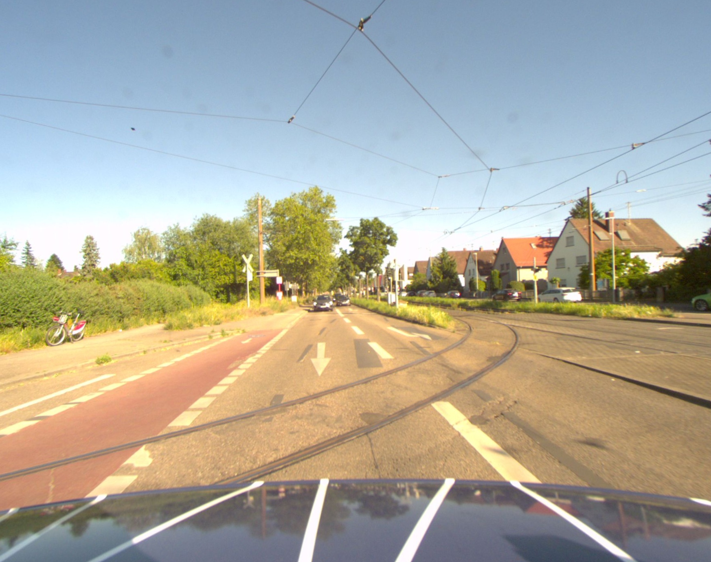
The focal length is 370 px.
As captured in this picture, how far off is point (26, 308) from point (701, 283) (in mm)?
37672

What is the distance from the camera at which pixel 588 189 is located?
1428 inches

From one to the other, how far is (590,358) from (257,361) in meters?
7.72

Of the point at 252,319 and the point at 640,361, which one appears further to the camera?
the point at 252,319

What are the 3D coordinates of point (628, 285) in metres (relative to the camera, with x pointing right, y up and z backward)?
(25.08, -0.51, -36.79)

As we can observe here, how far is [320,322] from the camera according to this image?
2158 cm

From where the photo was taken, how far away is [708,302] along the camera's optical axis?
2186cm

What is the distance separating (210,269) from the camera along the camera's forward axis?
118 ft

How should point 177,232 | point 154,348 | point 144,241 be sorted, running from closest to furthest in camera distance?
point 154,348 → point 177,232 → point 144,241

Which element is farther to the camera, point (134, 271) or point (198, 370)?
point (134, 271)

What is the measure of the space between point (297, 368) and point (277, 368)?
1.55ft

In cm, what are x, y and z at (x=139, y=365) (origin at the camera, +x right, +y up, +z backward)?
(-577, -224, -928)

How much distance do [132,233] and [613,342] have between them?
54.1 metres

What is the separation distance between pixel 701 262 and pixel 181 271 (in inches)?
1499

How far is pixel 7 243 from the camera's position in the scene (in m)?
16.1

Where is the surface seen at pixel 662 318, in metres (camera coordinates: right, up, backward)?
(12.70, -1.61, -16.65)

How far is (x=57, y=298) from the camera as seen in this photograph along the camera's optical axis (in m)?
12.4

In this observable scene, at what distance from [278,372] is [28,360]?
723 cm

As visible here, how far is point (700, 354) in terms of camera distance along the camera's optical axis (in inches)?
357

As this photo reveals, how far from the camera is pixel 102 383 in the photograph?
23.5 feet

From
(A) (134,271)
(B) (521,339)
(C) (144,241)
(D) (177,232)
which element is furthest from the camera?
(C) (144,241)

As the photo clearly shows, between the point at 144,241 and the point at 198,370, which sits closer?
the point at 198,370

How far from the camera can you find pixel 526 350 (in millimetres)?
10006
